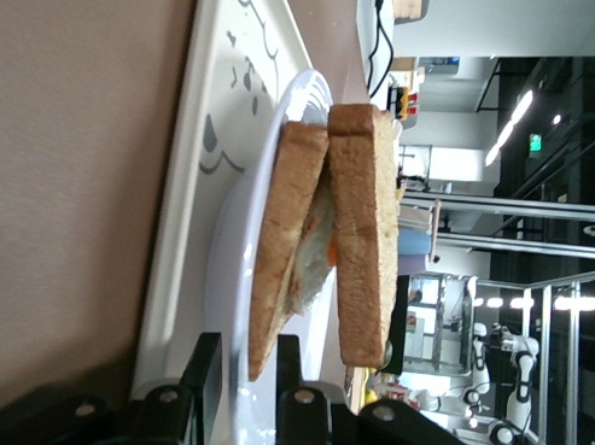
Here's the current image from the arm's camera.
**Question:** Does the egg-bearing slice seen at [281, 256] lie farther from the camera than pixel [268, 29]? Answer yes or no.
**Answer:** no

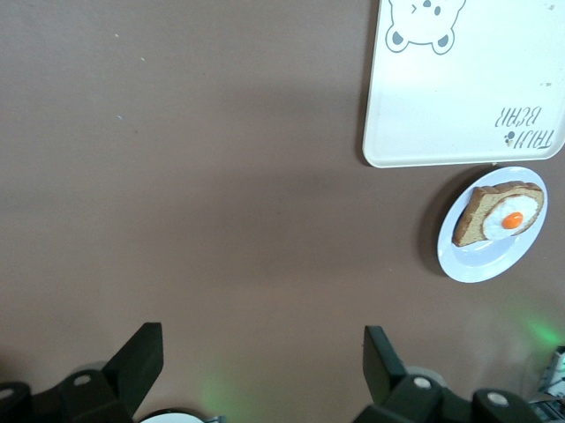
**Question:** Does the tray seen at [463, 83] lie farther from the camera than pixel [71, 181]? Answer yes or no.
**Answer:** yes

